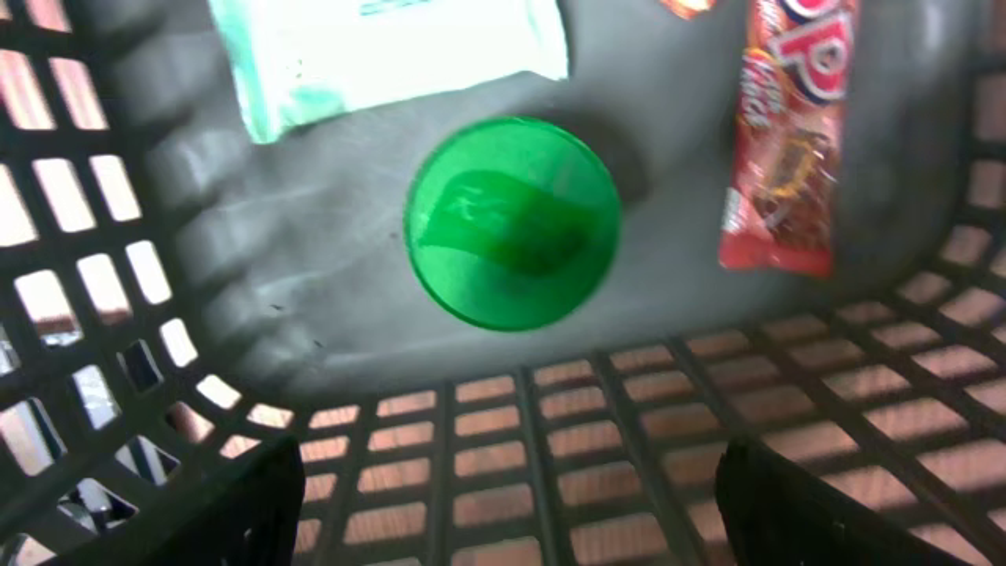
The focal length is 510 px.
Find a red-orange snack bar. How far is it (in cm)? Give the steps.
Pixel: (797, 54)
Opposite edges: (738, 129), (840, 139)
Size in pixels = √((840 - 738)² + (139 - 129)²) = 102 px
Physical size ≈ 4.4 cm
Distance from the camera = focal length · physical size / size in pixels = 510 · 4.4 / 102 = 22.0 cm
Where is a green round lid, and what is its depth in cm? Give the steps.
Pixel: (514, 206)
Opposite edges: (435, 300), (587, 147)
Size in pixels = √((587 - 435)² + (300 - 147)²) = 216 px
Physical size ≈ 6.5 cm
Distance from the camera = focal length · physical size / size in pixels = 510 · 6.5 / 216 = 15.3 cm
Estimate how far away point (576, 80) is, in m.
0.222
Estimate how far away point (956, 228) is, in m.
0.232
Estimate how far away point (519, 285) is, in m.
0.159
